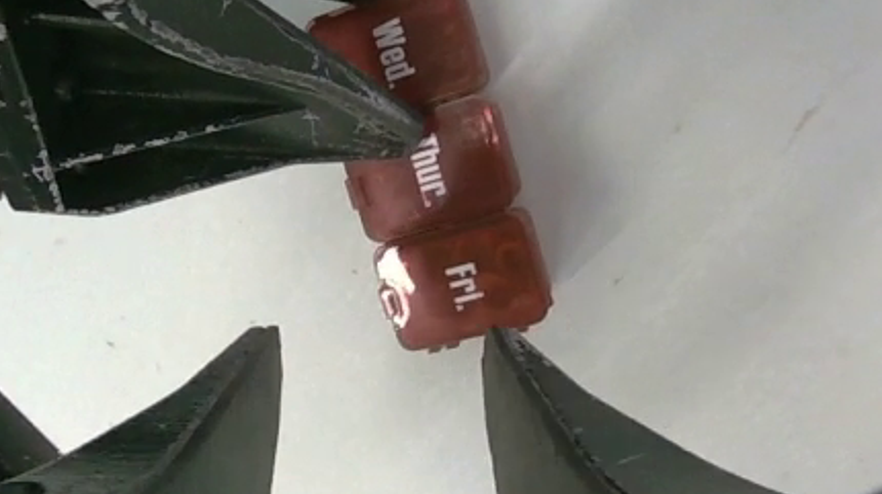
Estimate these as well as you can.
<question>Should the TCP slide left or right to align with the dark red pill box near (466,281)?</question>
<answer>Right</answer>
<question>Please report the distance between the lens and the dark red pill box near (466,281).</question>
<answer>19.6 centimeters</answer>
